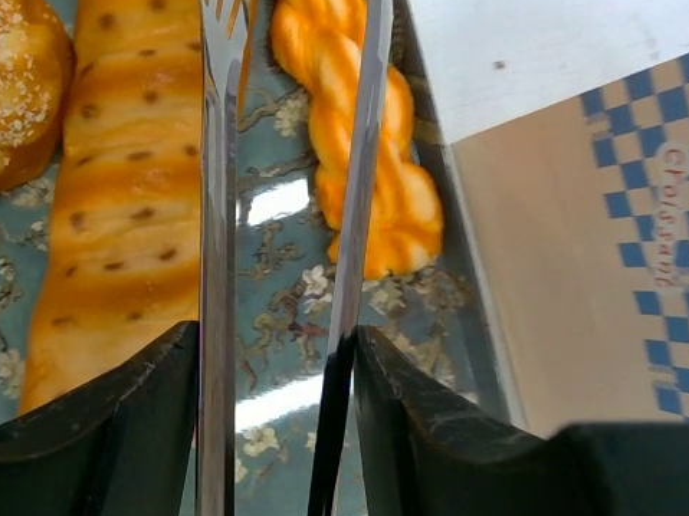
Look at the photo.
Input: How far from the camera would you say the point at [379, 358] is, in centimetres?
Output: 11.6
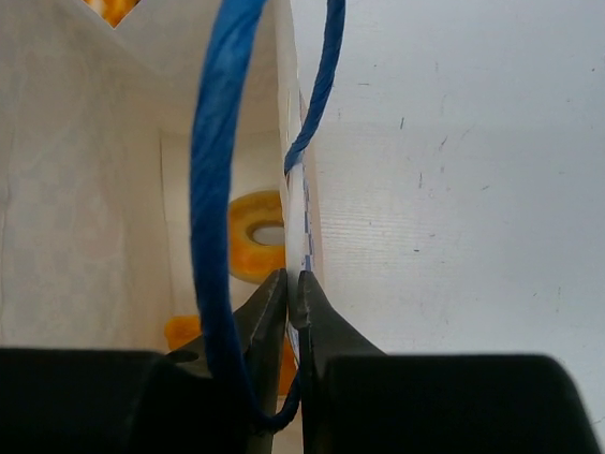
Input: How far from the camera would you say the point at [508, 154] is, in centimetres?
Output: 40.9
